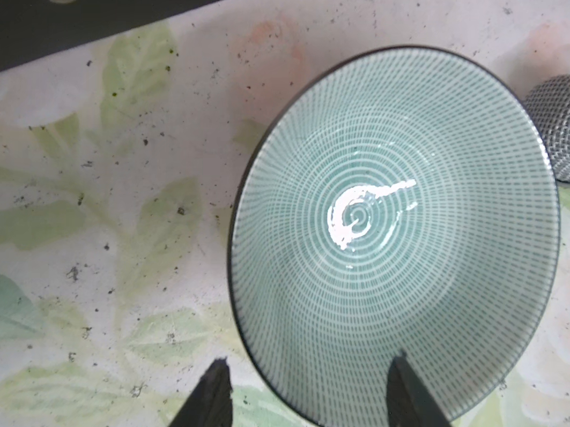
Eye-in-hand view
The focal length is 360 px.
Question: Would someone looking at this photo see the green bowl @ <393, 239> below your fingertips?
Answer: no

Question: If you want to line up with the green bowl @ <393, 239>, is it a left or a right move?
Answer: right

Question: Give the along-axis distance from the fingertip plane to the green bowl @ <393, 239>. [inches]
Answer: 2.7

